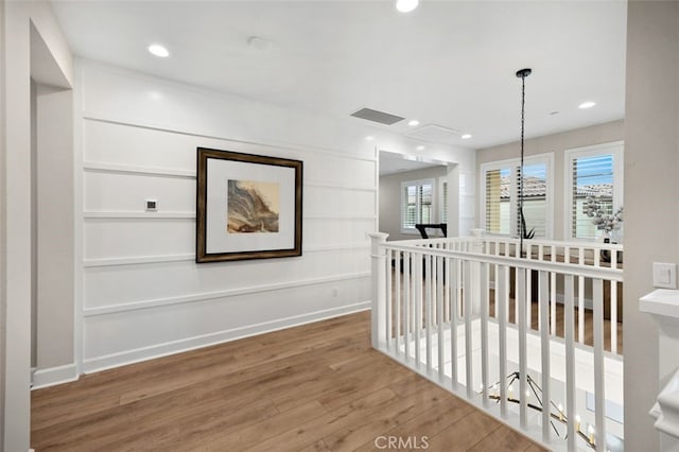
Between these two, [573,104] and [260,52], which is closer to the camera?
[260,52]

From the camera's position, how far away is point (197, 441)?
5.67ft

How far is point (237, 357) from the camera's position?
9.06ft

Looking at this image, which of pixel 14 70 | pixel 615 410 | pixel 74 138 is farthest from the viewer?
pixel 615 410

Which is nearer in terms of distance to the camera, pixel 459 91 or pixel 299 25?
pixel 299 25

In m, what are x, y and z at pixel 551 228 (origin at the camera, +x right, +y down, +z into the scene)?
(3.28, 0.04, 4.68)

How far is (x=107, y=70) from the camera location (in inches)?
99.3

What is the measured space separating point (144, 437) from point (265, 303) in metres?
1.65

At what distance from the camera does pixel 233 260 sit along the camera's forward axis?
311 centimetres

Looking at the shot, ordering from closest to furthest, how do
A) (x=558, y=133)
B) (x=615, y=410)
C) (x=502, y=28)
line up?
(x=502, y=28) → (x=615, y=410) → (x=558, y=133)

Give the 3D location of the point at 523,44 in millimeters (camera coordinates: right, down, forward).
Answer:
(1339, -1323, 2193)

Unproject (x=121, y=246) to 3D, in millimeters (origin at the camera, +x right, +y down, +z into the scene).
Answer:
(-1881, 178, 2602)

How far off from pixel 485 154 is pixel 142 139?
5.28 m

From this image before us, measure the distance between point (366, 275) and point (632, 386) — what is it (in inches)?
115

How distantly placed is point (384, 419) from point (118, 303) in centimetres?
236

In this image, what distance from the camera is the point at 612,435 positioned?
8.80 feet

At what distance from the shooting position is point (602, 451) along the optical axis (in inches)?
61.1

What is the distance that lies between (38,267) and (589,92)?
5.12m

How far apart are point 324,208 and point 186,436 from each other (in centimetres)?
256

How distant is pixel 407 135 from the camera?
452 centimetres

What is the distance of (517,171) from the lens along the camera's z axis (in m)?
5.07

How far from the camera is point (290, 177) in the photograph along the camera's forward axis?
3430mm

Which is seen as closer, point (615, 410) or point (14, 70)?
point (14, 70)
